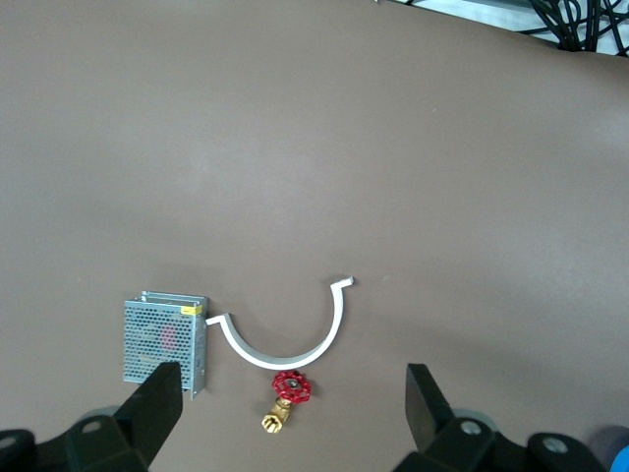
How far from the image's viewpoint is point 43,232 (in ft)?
1.81

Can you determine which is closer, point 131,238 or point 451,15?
point 451,15

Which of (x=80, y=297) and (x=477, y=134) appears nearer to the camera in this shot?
(x=477, y=134)

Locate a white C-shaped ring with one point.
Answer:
(286, 363)

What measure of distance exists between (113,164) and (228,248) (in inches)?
8.03

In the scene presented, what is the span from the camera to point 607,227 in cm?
44.6

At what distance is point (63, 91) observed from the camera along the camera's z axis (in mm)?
536

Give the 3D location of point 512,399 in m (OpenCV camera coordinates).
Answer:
(0.242, 0.198, 0.470)

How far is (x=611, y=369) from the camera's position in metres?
0.45

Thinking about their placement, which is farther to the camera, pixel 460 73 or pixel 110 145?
pixel 110 145

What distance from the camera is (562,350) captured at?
18.07 inches

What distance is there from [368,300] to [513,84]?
0.32 m

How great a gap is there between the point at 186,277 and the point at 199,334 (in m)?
0.08

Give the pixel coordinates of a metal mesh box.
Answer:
[163,342]

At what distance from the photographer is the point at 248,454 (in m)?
0.52

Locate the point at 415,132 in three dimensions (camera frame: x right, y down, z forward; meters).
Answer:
(0.121, -0.134, 0.472)

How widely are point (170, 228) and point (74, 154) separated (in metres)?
0.18

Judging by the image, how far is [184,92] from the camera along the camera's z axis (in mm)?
512

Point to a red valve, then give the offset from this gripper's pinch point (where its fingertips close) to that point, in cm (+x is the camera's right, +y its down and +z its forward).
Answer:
[292,386], offset (-2.1, 12.1, 31.1)

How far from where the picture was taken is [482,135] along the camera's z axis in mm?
461
